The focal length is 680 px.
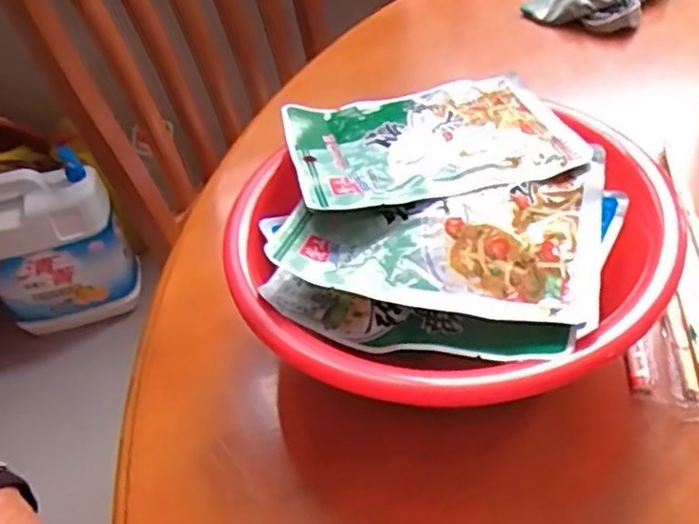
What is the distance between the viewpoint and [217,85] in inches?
48.52

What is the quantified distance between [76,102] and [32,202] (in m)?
0.432

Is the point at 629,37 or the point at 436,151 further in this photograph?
the point at 629,37

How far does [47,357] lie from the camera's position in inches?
57.69

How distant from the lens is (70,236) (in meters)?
1.279

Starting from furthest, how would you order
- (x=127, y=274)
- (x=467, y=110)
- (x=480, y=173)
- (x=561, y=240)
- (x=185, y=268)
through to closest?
(x=127, y=274)
(x=185, y=268)
(x=467, y=110)
(x=480, y=173)
(x=561, y=240)

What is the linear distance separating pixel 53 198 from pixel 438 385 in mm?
1144

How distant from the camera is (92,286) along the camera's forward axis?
4.516 feet

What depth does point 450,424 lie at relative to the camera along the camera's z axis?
358 mm

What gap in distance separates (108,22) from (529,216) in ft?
2.050

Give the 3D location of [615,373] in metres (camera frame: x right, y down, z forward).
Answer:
(0.139, 0.058, 0.352)

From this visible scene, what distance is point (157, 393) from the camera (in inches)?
15.35

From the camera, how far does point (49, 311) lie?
137.7 cm

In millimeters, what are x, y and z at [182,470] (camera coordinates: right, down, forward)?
(-88, 110, 363)

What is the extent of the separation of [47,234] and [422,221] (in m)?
1.098

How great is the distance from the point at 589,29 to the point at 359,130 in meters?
0.344

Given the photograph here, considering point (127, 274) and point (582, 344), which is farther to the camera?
point (127, 274)

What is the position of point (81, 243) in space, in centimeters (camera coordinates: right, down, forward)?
(-50.3, -3.5, 129.9)

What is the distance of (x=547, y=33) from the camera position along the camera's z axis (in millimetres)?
632

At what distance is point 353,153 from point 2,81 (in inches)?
43.52

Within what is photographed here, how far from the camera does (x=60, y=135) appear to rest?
4.386 feet

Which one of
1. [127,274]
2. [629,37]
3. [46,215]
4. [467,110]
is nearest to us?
[467,110]

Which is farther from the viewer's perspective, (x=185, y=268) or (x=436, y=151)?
(x=185, y=268)
